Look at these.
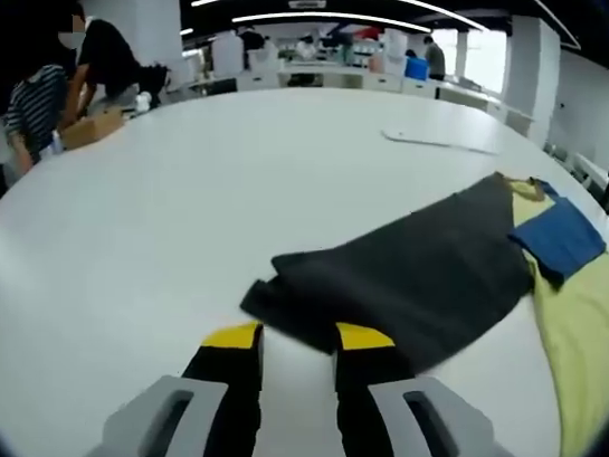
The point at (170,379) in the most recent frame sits 59 mm from the camera.
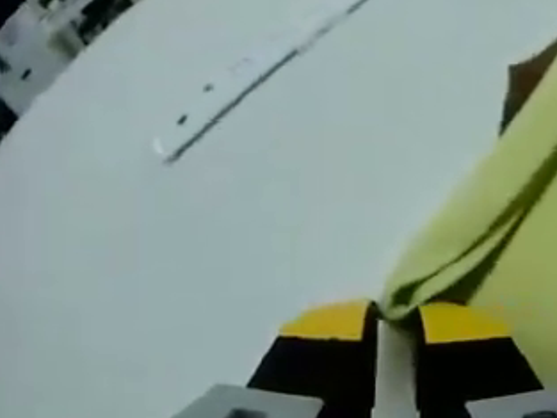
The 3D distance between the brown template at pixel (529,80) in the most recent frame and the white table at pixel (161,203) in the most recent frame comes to 227 mm.
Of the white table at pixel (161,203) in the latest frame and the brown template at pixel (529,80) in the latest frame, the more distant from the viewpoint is the white table.
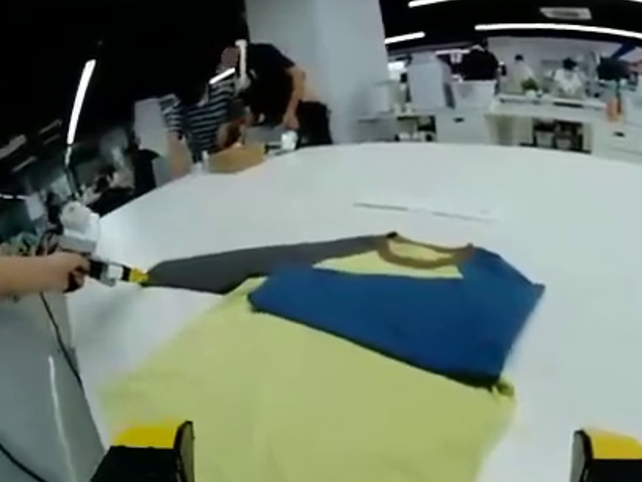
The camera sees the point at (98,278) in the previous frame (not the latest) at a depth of 237 mm.
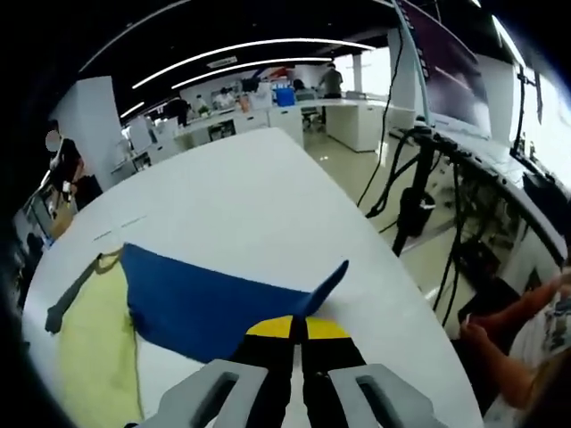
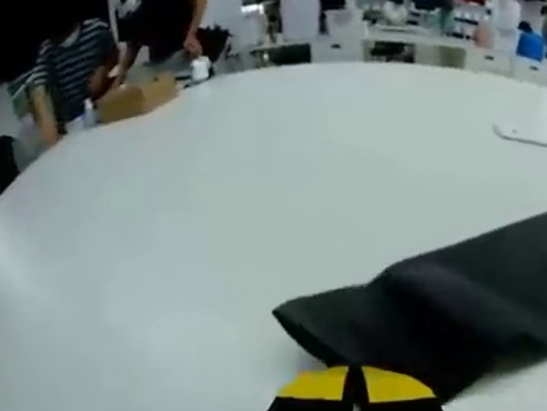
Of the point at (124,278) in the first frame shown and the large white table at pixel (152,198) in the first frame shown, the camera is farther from the large white table at pixel (152,198) in the first frame shown.
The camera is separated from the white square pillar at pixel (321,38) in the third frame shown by 2659 mm.
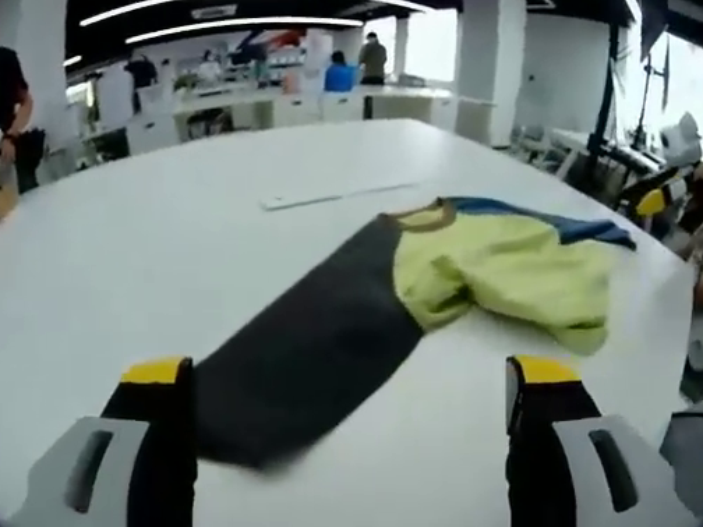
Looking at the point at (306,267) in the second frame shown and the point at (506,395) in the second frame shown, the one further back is the point at (306,267) in the second frame shown.
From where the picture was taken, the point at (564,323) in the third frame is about 237 mm away.
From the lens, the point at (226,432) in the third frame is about 234 mm away.
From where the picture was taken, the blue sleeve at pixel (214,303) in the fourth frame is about 193 mm away.
